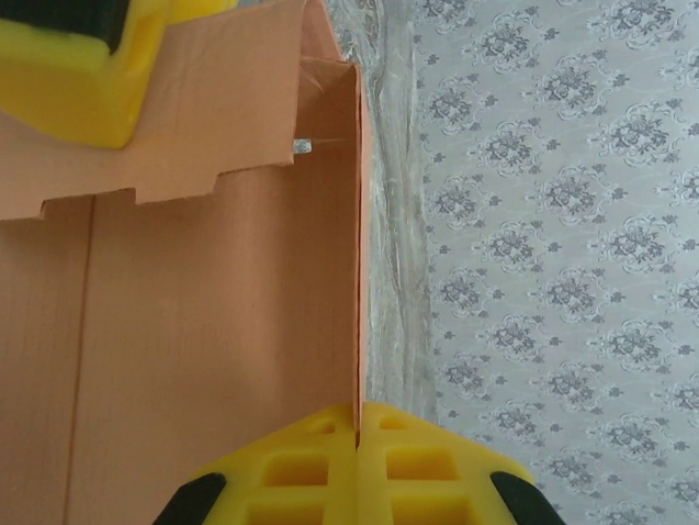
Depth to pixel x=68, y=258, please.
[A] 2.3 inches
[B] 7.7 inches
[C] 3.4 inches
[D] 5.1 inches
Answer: D
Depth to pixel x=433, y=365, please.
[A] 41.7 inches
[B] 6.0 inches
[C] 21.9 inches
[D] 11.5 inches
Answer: C
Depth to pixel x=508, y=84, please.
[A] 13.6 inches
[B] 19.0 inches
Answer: B
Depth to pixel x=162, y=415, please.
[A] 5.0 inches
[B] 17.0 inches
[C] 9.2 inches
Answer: A
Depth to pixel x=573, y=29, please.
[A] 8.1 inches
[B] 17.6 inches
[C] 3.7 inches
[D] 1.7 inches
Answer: B
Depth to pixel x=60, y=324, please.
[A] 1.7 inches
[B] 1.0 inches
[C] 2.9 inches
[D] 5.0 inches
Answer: D
